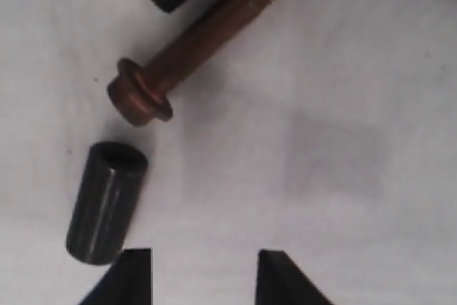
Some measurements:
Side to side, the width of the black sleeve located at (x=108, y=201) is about 1.8 centimeters.
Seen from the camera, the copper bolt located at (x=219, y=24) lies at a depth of 13.1 centimeters.
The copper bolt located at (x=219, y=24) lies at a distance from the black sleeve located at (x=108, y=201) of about 6.0 centimeters.
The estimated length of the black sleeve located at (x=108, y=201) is 3.9 centimeters.
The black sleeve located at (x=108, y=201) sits 15.1 centimeters from the camera.
